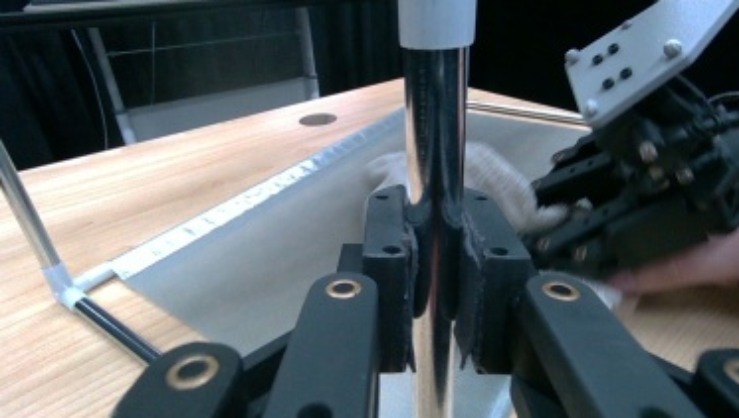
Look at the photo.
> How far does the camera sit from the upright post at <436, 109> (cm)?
8.3 centimeters.
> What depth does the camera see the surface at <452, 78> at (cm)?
8.2 centimeters.
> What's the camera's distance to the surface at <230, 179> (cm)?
42.0 centimeters.
